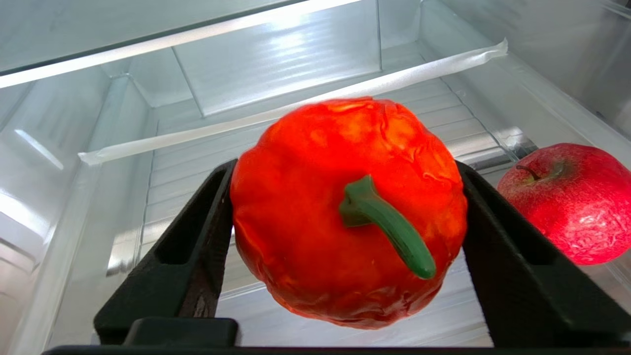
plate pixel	Not visible
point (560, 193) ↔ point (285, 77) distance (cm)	32.7
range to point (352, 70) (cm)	44.3
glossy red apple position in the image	(567, 202)
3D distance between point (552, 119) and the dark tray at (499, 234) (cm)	Not in the image
